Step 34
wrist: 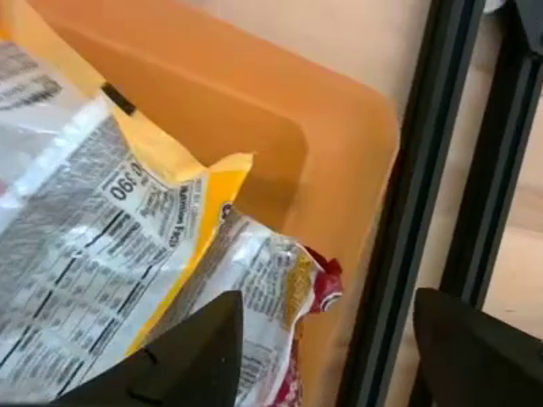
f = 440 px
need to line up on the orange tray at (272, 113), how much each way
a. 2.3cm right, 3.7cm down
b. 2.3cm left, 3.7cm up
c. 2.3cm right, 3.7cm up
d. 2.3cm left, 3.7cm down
b
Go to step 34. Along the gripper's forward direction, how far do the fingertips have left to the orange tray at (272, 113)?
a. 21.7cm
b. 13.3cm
b
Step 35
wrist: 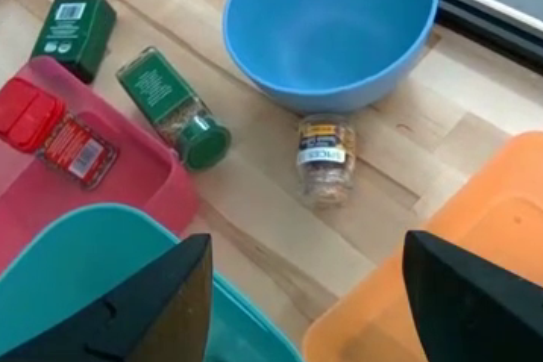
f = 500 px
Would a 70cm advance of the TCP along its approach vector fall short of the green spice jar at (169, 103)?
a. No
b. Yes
a
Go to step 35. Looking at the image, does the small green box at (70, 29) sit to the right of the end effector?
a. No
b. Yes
a
